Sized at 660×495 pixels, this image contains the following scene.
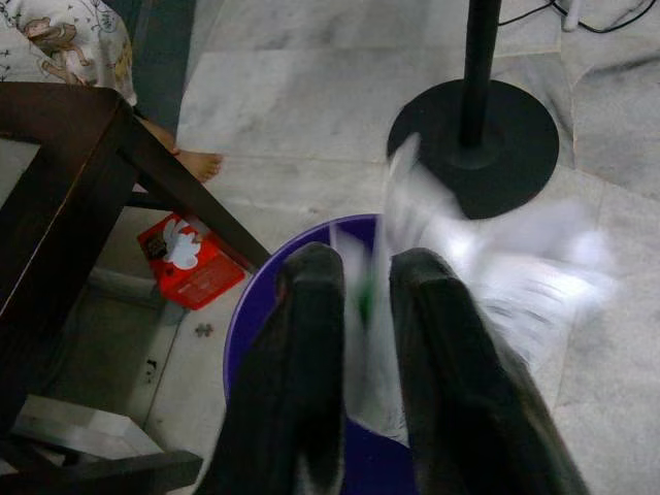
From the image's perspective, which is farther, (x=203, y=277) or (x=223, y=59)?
(x=223, y=59)

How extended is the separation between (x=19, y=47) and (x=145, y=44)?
41.4 centimetres

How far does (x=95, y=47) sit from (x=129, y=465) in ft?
1.84

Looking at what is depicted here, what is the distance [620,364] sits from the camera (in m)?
0.59

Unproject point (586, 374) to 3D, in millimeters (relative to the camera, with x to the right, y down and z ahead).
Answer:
(363, 184, 593)

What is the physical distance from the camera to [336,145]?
2.709 feet

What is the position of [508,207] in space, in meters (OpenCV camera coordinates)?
(0.295, -0.061, 0.690)

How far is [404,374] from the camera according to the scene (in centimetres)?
7.7

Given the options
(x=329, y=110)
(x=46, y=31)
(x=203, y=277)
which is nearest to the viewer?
(x=46, y=31)

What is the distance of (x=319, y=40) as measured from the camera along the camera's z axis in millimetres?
930

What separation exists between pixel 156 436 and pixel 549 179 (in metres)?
0.79

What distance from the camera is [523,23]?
2.714ft

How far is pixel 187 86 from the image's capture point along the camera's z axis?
974mm

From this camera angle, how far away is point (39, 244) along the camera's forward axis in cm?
33.4

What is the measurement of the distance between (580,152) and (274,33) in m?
0.69

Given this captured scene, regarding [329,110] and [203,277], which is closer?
[203,277]

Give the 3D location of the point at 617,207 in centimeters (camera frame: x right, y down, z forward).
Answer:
(45.5, -5.9, 66.4)

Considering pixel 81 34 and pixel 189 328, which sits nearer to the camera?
pixel 81 34

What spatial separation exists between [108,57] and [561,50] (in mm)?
783

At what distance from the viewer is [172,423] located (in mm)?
711

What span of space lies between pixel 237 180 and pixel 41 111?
18.33 inches

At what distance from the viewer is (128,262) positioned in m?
0.83

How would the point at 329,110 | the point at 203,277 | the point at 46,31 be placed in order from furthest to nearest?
the point at 329,110, the point at 203,277, the point at 46,31
